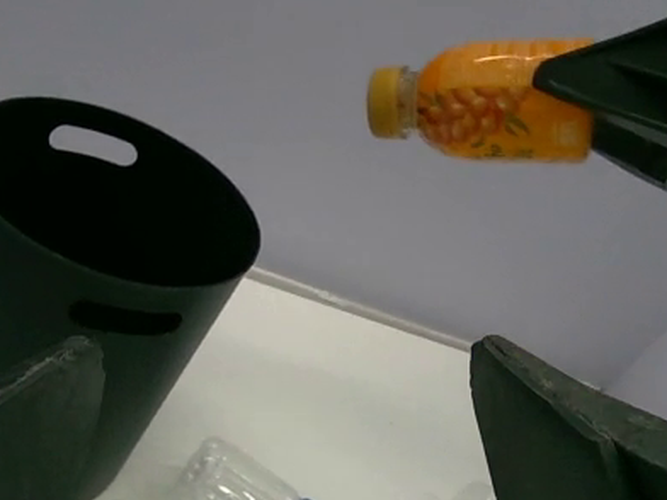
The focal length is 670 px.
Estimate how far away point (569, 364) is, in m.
1.105
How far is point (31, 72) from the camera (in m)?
0.711
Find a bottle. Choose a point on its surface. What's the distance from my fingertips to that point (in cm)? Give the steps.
Where the fingertips would meet: pixel (286, 347), depth: about 14.9 cm
Bottle: pixel (472, 102), depth: about 32.7 cm
Ahead = object depth - fingertip depth = 32.7 - 14.9 = 17.8 cm
Right of the fingertips: about 8.4 cm
Down from the fingertips: about -10.1 cm
Distance = sqrt(ahead^2 + right^2 + down^2) = sqrt(17.8^2 + 8.4^2 + (-10.1)^2) = 22.1 cm
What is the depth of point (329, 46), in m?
0.733
